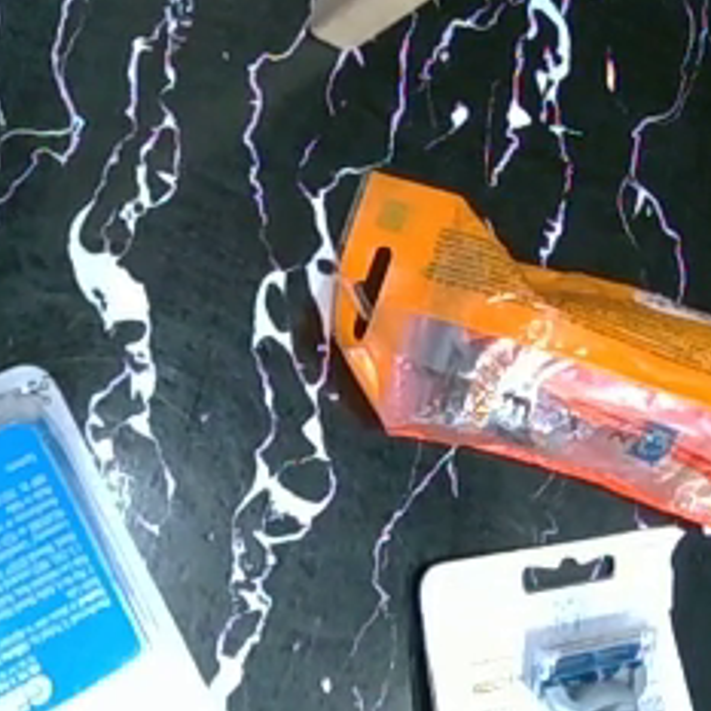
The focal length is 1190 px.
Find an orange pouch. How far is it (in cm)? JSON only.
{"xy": [596, 379], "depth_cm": 35.1}
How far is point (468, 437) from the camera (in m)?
0.351
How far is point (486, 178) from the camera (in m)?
0.370
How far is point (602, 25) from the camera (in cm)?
38.8
